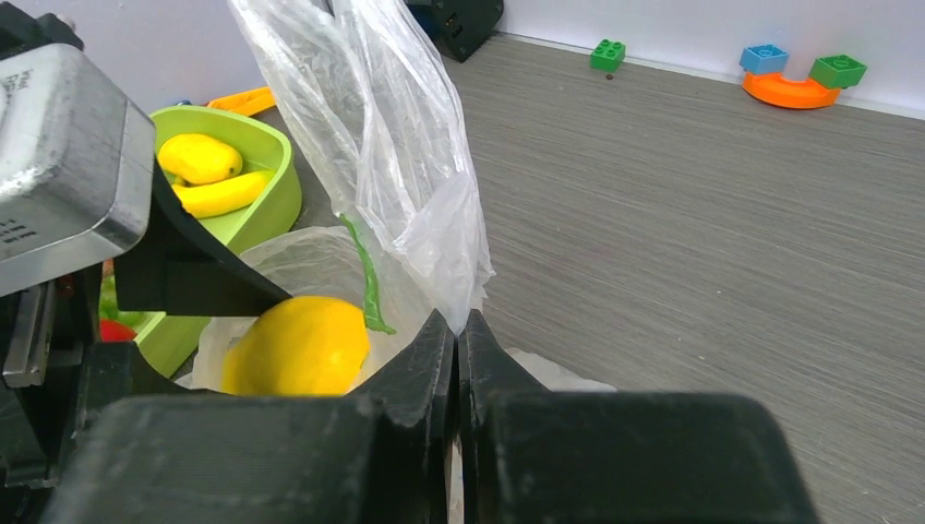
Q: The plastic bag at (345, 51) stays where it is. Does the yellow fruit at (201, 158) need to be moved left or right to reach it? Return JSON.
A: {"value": "right"}
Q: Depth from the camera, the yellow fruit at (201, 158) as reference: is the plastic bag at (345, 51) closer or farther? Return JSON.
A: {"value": "closer"}
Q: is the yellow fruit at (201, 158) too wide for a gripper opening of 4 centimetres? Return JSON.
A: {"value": true}
